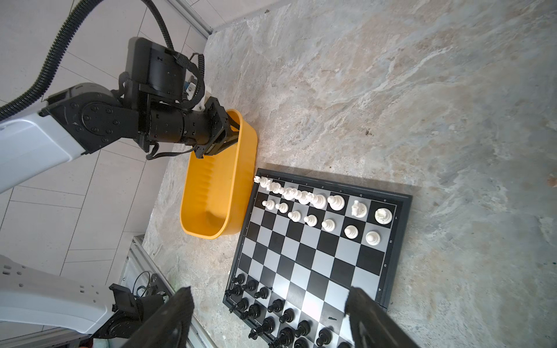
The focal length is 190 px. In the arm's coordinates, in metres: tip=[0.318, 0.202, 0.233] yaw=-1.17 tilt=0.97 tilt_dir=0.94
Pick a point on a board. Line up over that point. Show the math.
Board: at (302, 261)
Spot straight below the gripper: (359, 271)
Error right in the image ≈ -0.078 m
Error up in the image ≈ 0.010 m
Image right, in the arm's axes = (cos(yaw), sin(yaw)) = (cos(-1.17), sin(-1.17)) = (0.390, -0.921)
Image up, in the arm's axes = (-sin(yaw), cos(yaw)) = (0.921, 0.390)
Move = error right · image right + error up · image up = -0.078 · (0.390, -0.921) + 0.010 · (0.921, 0.390) = (-0.021, 0.076) m
Goal = tip + move = (0.318, 0.202) + (-0.021, 0.076) = (0.297, 0.278) m
Length of the move = √((-0.021)² + 0.076²) = 0.079 m
Lined up to begin with (within 0.02 m)? 0.079 ≥ 0.02, so no
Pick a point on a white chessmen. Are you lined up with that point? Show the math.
White chessmen: at (383, 215)
Spot straight below the gripper: (359, 271)
Error right in the image ≈ 0.039 m
Error up in the image ≈ 0.061 m
Image right, in the arm's axes = (cos(yaw), sin(yaw)) = (cos(-1.17), sin(-1.17)) = (0.390, -0.921)
Image up, in the arm's axes = (-sin(yaw), cos(yaw)) = (0.921, 0.390)
Move = error right · image right + error up · image up = 0.039 · (0.390, -0.921) + 0.061 · (0.921, 0.390) = (0.071, -0.012) m
Goal = tip + move = (0.318, 0.202) + (0.071, -0.012) = (0.389, 0.190) m
Length of the move = √(0.071² + (-0.012)²) = 0.072 m
Lined up (within 0.02 m)? 0.072 ≥ 0.02, so no
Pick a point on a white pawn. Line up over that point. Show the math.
White pawn: at (310, 219)
Spot straight below the gripper: (359, 271)
Error right in the image ≈ -0.055 m
Error up in the image ≈ 0.065 m
Image right, in the arm's axes = (cos(yaw), sin(yaw)) = (cos(-1.17), sin(-1.17)) = (0.390, -0.921)
Image up, in the arm's axes = (-sin(yaw), cos(yaw)) = (0.921, 0.390)
Move = error right · image right + error up · image up = -0.055 · (0.390, -0.921) + 0.065 · (0.921, 0.390) = (0.038, 0.076) m
Goal = tip + move = (0.318, 0.202) + (0.038, 0.076) = (0.356, 0.278) m
Length of the move = √(0.038² + 0.076²) = 0.085 m
Lined up to begin with (within 0.02 m)? 0.085 ≥ 0.02, so no
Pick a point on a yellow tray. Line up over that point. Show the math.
Yellow tray: at (219, 177)
Spot straight below the gripper: (359, 271)
Error right in the image ≈ -0.300 m
Error up in the image ≈ 0.191 m
Image right, in the arm's axes = (cos(yaw), sin(yaw)) = (cos(-1.17), sin(-1.17)) = (0.390, -0.921)
Image up, in the arm's axes = (-sin(yaw), cos(yaw)) = (0.921, 0.390)
Move = error right · image right + error up · image up = -0.300 · (0.390, -0.921) + 0.191 · (0.921, 0.390) = (0.059, 0.351) m
Goal = tip + move = (0.318, 0.202) + (0.059, 0.351) = (0.377, 0.553) m
Length of the move = √(0.059² + 0.351²) = 0.356 m
Lined up to begin with (within 0.02 m)? 0.356 ≥ 0.02, so no
